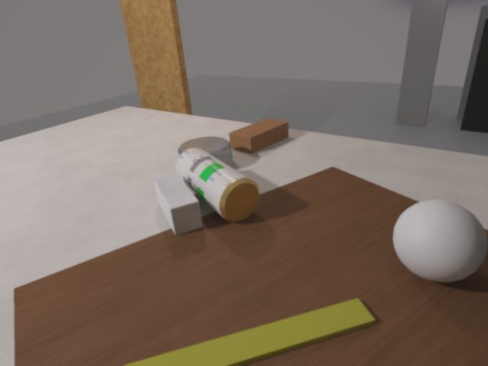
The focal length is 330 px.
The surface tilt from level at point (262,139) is 90 degrees.
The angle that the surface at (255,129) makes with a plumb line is 90 degrees.
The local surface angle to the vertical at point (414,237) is 26 degrees.
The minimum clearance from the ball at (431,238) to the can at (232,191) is 5.8 inches.
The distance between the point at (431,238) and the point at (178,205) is 9.3 inches.
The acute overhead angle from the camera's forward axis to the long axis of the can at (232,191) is 31 degrees.
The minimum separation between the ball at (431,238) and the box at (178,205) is 7.6 inches.
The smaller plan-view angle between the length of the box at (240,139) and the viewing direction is 46 degrees.
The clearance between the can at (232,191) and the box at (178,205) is 0.2 inches.
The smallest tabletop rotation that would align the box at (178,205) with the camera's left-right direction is 64 degrees.
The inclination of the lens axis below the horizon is 27 degrees.
